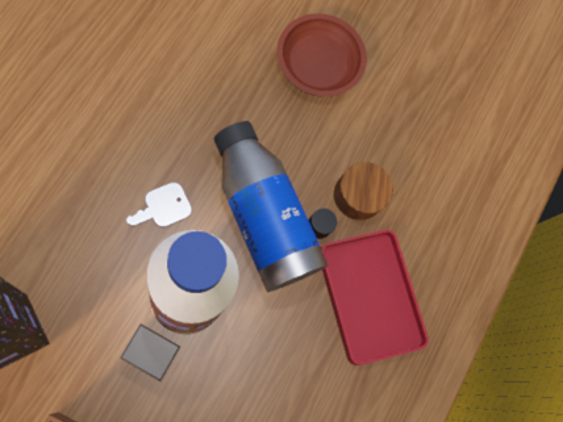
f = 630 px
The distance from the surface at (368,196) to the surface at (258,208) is 0.09 m.
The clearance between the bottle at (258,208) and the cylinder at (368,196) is 0.03 m.
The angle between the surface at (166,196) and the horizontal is 0°.
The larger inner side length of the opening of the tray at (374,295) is 0.09 m.
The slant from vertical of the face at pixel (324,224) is 89°.
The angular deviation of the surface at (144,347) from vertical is 90°.
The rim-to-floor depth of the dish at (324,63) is 0.01 m.
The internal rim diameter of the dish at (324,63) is 0.06 m.
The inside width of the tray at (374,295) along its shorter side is 0.06 m.
